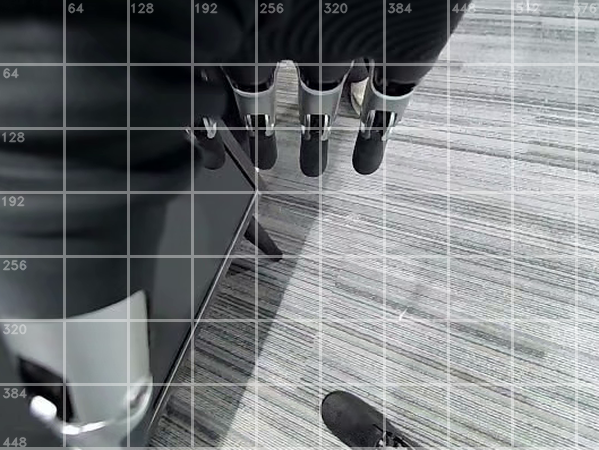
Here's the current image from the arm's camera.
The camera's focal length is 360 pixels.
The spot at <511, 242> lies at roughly 607mm from the camera.
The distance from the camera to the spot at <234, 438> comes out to 580mm.
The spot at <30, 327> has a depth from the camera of 61mm.
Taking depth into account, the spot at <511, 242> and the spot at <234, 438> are 567mm apart.
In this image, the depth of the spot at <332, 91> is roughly 136mm.
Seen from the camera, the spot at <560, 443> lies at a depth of 481mm.
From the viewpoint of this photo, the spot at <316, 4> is 67mm away.
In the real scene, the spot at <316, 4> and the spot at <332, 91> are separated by 70mm, point to point.
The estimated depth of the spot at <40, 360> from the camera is 65mm.
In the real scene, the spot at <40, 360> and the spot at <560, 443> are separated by 643mm, point to point.
